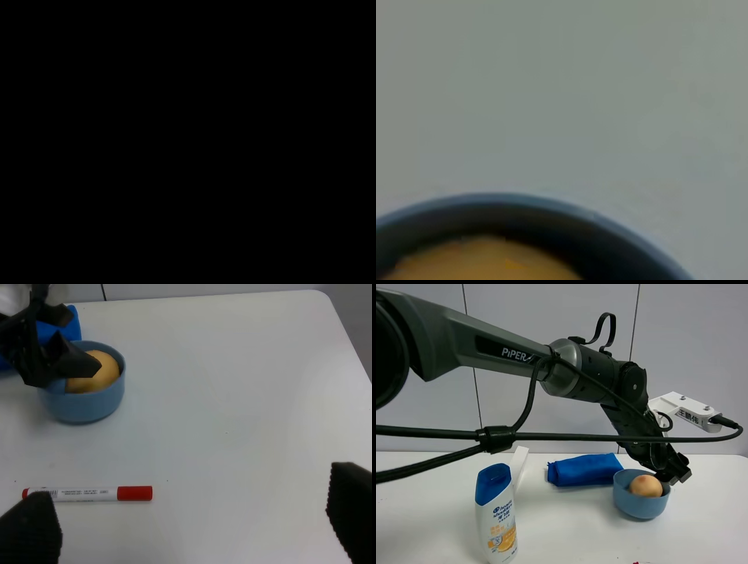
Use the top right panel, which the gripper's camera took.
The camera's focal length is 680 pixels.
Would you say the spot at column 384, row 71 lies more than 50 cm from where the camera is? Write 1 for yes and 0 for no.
0

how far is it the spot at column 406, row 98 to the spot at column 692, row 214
10.3 cm

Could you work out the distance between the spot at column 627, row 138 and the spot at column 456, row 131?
5.7 cm

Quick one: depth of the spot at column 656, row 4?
22.9 cm

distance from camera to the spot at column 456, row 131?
23.1 cm

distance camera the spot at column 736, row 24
22.4 cm

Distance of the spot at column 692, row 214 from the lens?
21.3 cm

